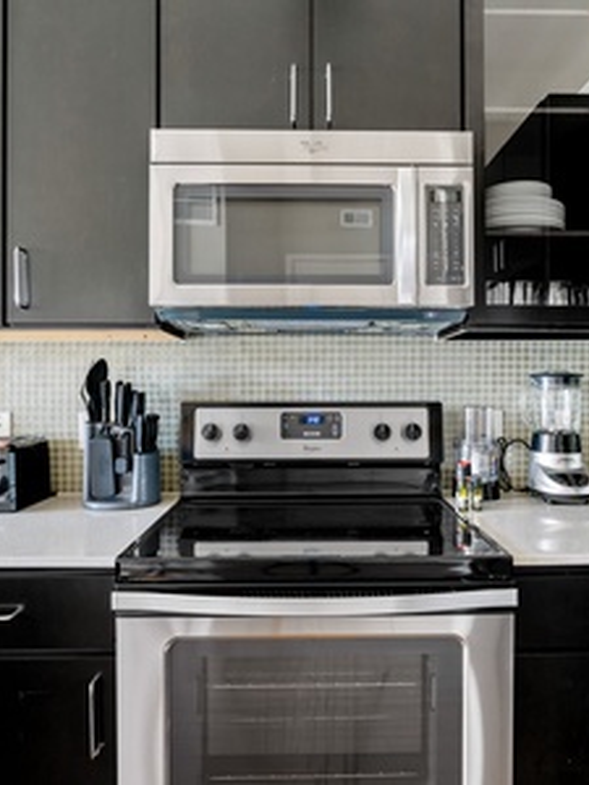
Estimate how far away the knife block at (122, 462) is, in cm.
163.1
